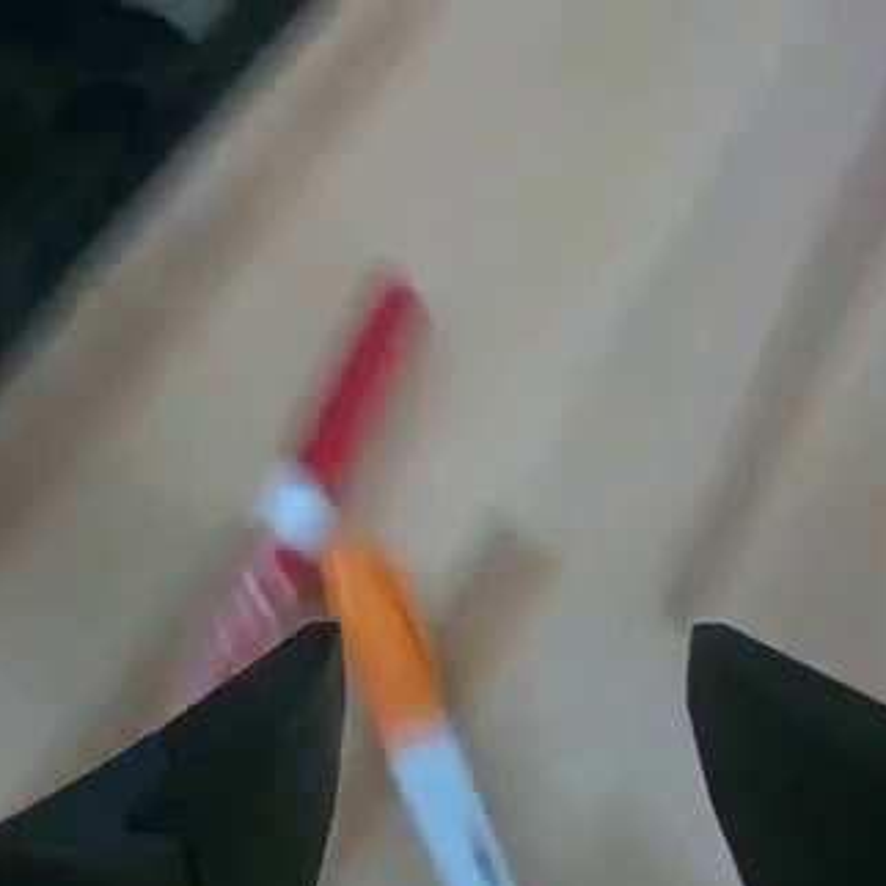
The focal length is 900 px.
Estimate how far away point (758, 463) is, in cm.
17.7
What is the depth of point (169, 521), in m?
0.16
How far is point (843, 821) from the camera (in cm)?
7.3
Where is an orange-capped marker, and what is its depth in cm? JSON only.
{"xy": [389, 656], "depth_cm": 15.6}
